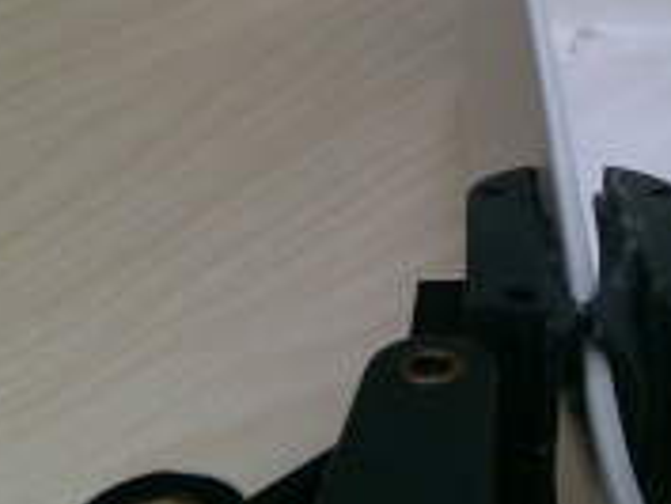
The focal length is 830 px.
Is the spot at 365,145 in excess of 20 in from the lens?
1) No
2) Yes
1)
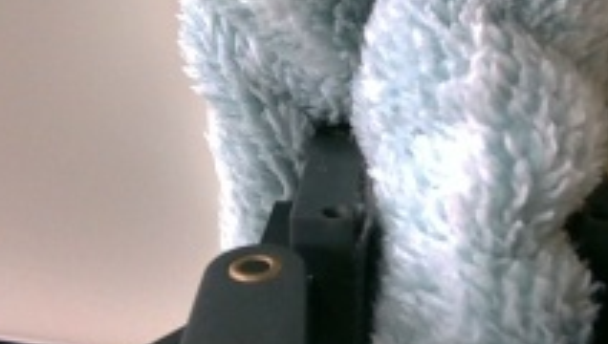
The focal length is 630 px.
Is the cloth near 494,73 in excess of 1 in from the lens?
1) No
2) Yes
2)
